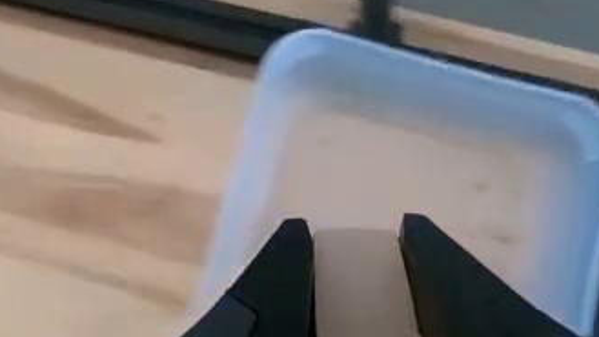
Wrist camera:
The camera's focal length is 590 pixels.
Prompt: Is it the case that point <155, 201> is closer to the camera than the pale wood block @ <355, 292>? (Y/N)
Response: N.

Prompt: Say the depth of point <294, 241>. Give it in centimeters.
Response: Approx. 9.3 cm.

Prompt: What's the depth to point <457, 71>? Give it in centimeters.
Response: Approx. 22.0 cm.

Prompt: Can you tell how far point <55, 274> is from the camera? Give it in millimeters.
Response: Approx. 263 mm.

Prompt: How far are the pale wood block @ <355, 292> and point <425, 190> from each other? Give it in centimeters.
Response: Approx. 18.8 cm.

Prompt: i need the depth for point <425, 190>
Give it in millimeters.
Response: Approx. 263 mm.

